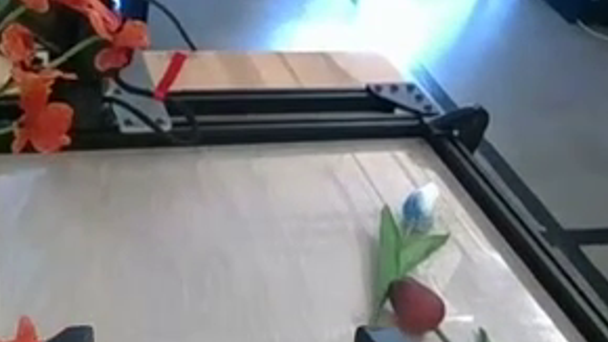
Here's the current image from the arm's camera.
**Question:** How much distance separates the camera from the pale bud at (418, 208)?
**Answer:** Roughly 0.63 metres.

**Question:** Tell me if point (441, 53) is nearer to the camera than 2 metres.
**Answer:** No.

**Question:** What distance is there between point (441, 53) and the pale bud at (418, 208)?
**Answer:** Roughly 2.58 metres.

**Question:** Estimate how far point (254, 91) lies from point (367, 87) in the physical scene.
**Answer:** Roughly 0.13 metres.

